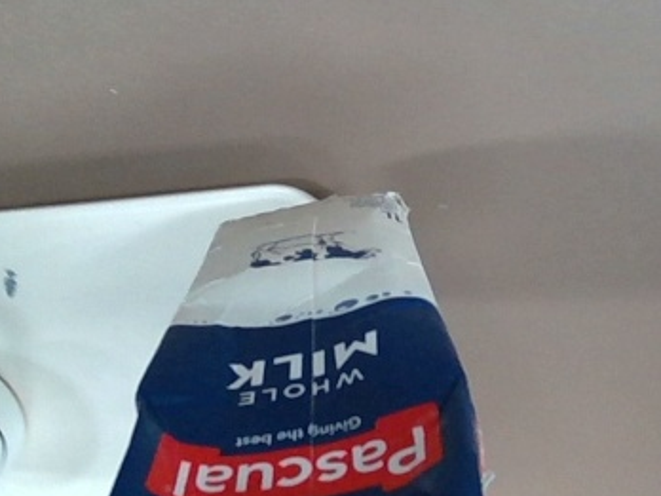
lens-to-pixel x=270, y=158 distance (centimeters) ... 38
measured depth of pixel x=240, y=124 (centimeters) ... 38
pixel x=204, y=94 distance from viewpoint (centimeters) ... 37
